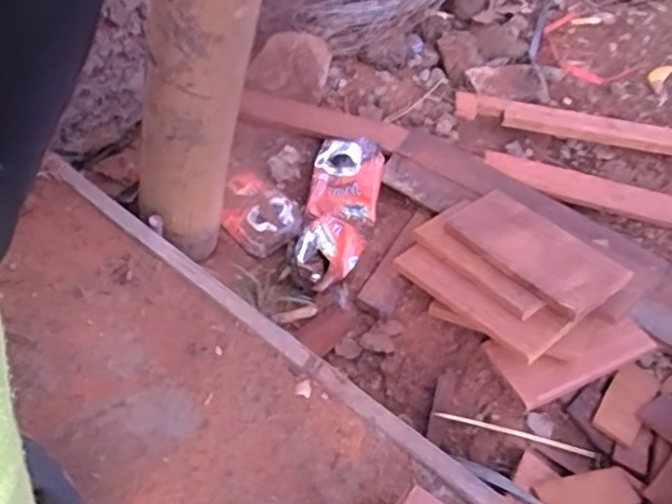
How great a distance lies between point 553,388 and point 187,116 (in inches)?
13.22

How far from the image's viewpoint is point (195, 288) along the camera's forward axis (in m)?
0.50

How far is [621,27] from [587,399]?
536mm

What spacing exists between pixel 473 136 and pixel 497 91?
71mm

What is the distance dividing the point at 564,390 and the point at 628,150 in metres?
0.31

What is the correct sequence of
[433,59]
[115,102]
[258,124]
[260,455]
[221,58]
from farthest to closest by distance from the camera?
1. [433,59]
2. [258,124]
3. [115,102]
4. [260,455]
5. [221,58]

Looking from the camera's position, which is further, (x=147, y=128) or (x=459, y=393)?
(x=459, y=393)

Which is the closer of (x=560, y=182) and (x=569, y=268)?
(x=569, y=268)

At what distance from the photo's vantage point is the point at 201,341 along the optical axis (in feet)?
1.56

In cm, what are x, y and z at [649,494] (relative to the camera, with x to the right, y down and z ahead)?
(22.4, 17.3, 47.5)

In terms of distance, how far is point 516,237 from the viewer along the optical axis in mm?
546

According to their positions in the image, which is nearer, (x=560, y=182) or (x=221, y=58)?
(x=221, y=58)

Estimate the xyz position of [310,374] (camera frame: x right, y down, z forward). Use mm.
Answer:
(-18, 85, 465)

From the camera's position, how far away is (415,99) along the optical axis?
28.75 inches

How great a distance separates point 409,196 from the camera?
0.65 meters

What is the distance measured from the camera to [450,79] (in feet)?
2.52

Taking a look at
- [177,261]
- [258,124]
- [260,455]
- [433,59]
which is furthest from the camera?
[433,59]

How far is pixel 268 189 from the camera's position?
2.139 feet

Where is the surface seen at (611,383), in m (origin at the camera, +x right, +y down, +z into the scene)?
(0.222, 0.106, 0.535)

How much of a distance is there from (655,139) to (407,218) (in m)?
0.28

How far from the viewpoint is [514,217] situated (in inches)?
22.28

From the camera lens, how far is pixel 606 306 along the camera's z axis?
0.52 metres

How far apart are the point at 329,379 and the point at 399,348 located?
118 mm
